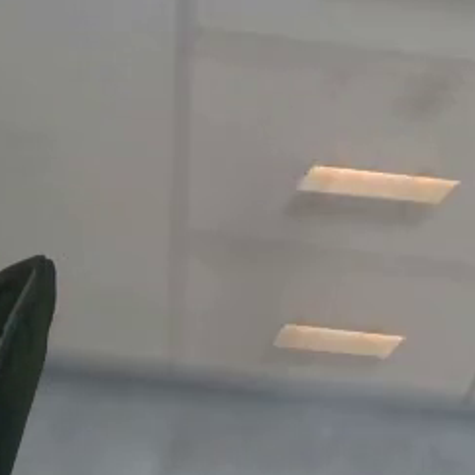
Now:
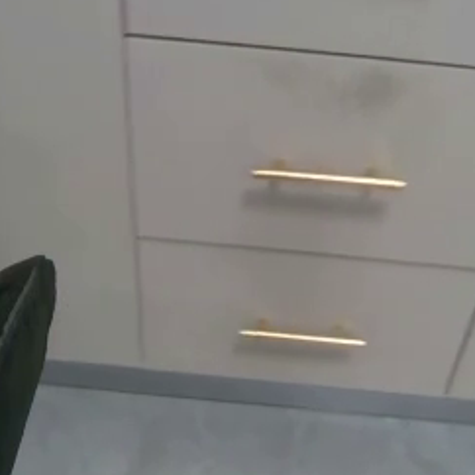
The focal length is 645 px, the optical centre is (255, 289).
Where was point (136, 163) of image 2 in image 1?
[185, 161]
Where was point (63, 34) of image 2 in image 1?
[125, 28]
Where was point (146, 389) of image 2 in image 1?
[173, 388]
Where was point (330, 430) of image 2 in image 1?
[358, 432]
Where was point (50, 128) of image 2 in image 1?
[101, 123]
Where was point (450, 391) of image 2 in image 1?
out of view
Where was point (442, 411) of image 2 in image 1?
[465, 414]
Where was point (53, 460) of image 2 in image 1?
[84, 458]
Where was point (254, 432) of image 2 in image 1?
[282, 433]
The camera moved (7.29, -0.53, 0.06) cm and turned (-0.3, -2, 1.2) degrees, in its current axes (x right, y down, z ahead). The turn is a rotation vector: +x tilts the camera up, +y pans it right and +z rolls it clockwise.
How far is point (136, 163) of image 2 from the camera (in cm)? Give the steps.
Match in image 1: (185, 161)
Lens distortion: small
Corrected for the turn = (185, 161) rotated by (0.3, 2, -1.2) degrees = (205, 159)
Shift in x = 205 - 136 = 69 px
Pixels from centre = 205 - 255 = -50 px
Depth = (focal length · move right - pixels from centre · move ahead) / shift = (645 · 7.29 - (-50) · 0.06) / 69 = (4702.05 - (-3)) / 69 = 4705.05 / 69 = 68.2 cm
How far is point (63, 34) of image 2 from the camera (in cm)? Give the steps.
Match in image 1: (125, 28)
Lens distortion: small
Corrected for the turn = (125, 28) rotated by (0.3, 2, -1.2) degrees = (143, 28)
Shift in x = 143 - 63 = 80 px
Pixels from centre = 143 - 255 = -112 px
Depth = (focal length · move right - pixels from centre · move ahead) / shift = (645 · 7.29 - (-112) · 0.06) / 80 = (4702.05 - (-6.72)) / 80 = 4708.77 / 80 = 58.9 cm
